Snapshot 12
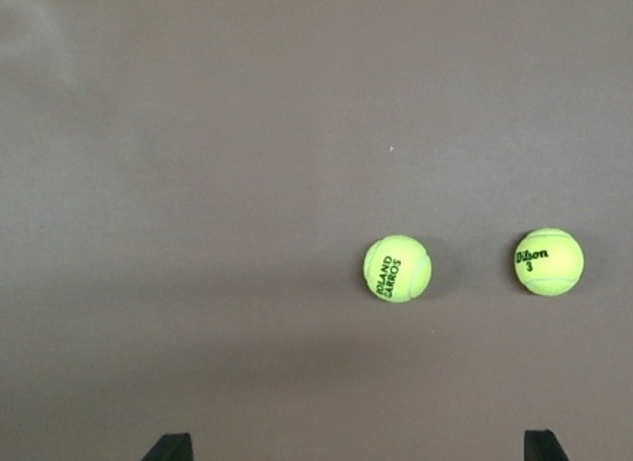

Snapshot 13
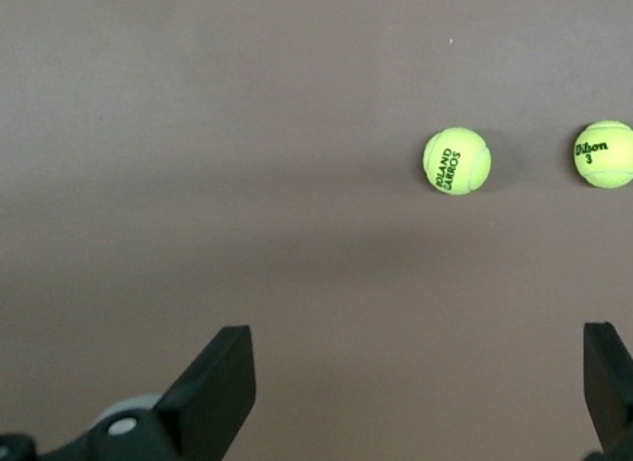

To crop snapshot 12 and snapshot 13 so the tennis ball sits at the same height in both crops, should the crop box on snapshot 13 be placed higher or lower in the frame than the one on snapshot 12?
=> higher
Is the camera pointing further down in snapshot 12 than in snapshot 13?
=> no
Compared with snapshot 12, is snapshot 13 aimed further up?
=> no
